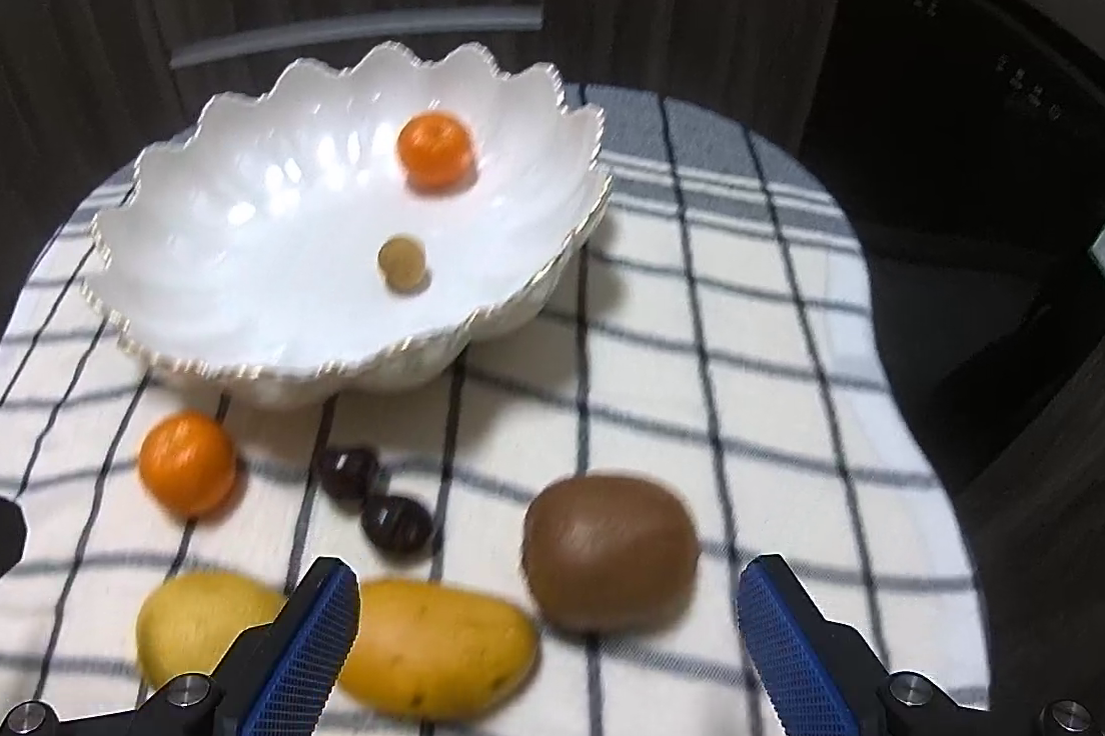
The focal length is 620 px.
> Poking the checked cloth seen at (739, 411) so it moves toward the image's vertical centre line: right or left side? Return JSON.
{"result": "right"}
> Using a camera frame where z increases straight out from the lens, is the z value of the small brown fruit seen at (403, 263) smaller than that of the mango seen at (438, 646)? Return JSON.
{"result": "no"}
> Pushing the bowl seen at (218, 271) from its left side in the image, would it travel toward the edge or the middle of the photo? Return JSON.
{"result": "the middle"}
